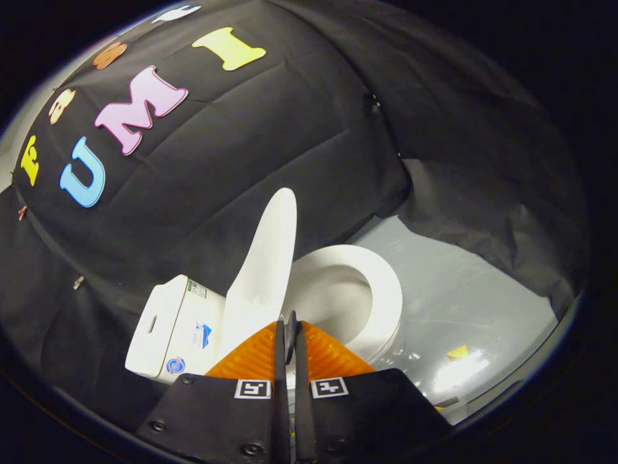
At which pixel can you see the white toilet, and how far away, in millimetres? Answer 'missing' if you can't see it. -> column 191, row 328, 398 millimetres
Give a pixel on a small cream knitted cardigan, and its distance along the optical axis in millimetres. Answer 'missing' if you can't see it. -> missing
